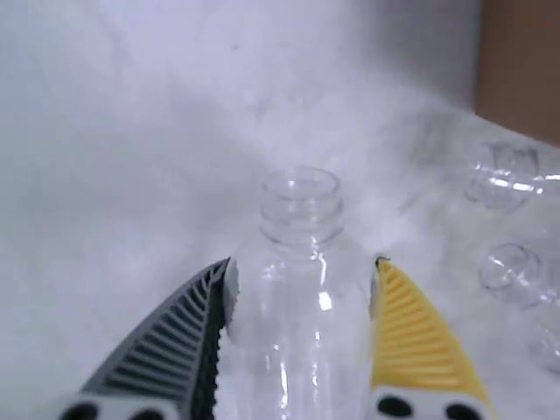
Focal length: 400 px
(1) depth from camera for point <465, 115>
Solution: 13.2 cm
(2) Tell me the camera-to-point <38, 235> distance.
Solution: 15.1 cm
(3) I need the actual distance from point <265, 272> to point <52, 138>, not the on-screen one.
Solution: 8.7 cm
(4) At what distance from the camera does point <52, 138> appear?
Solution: 13.5 cm
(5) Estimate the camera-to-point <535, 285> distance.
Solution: 14.7 cm
